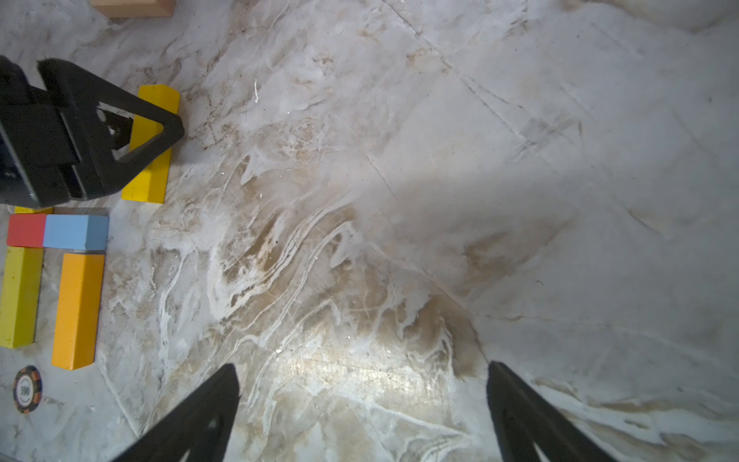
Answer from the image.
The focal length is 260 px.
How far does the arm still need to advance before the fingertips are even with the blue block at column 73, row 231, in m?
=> ~0.137 m
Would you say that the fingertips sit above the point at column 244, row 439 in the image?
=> yes
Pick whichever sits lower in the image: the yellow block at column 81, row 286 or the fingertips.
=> the fingertips
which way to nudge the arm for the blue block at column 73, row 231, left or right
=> left
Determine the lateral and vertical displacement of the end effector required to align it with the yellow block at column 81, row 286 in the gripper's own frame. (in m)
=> left by 0.241 m, down by 0.050 m
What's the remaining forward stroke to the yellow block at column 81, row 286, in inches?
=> ~4.4 in
